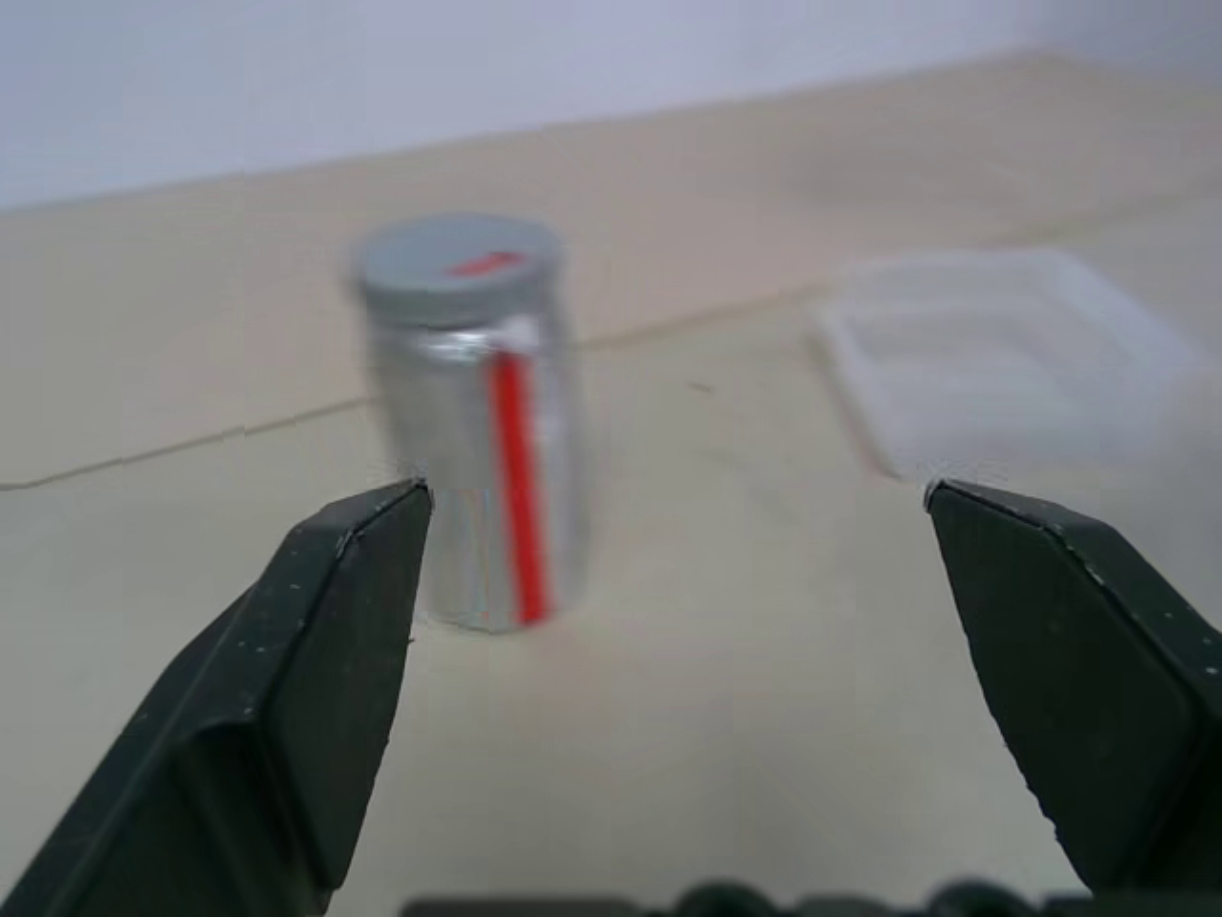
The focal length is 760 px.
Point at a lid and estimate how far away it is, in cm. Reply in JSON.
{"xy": [447, 268], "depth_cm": 17.1}
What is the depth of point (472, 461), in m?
0.188
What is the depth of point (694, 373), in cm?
31.0
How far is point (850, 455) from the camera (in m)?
0.263
